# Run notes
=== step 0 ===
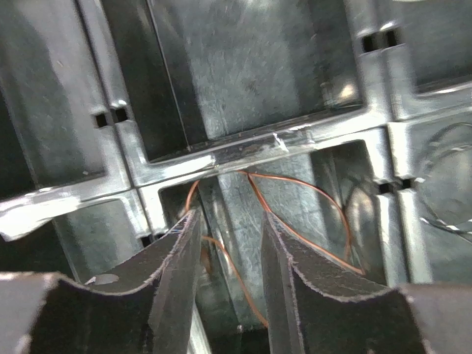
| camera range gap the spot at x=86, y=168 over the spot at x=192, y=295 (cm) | 12.0 |
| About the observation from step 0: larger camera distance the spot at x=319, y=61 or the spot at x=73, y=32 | spot at x=319, y=61 |
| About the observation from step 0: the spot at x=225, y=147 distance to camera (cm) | 14.7 |
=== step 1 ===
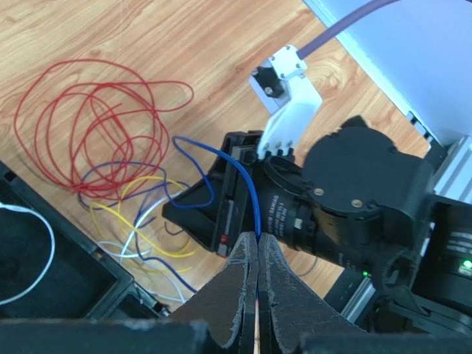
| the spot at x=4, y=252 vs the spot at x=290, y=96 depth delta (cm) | 7.5 |
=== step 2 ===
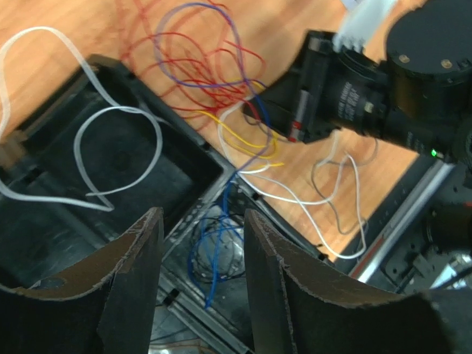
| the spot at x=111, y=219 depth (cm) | 34.5 |
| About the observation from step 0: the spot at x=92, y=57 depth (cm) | 14.4 |
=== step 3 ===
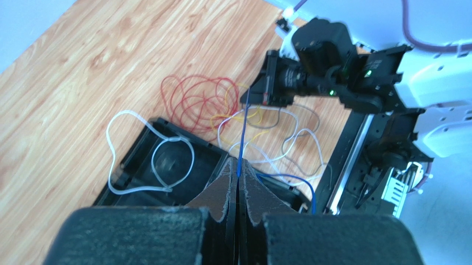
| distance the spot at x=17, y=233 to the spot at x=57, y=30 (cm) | 43.9 |
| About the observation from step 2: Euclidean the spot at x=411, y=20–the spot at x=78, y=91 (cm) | 27.3 |
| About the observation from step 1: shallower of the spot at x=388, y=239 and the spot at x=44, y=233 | spot at x=388, y=239 |
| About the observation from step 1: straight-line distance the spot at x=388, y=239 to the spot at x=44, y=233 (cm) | 30.8 |
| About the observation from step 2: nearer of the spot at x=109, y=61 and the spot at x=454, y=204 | spot at x=109, y=61 |
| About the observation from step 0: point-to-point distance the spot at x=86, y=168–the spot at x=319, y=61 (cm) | 18.2 |
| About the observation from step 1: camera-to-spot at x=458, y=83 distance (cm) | 56.8 |
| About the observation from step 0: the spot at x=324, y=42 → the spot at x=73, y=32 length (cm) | 13.5 |
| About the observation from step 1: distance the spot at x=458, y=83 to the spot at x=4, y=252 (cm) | 57.6 |
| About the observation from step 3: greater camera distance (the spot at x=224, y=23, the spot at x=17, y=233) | spot at x=224, y=23 |
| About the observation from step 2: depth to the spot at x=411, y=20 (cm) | 21.8 |
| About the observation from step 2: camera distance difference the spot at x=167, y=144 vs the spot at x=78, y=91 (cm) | 5.1 |
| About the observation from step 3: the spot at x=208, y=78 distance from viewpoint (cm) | 53.9 |
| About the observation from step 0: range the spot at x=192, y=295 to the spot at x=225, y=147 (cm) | 6.6 |
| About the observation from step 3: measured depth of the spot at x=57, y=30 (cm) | 55.1 |
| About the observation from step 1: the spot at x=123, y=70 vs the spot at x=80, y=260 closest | spot at x=80, y=260 |
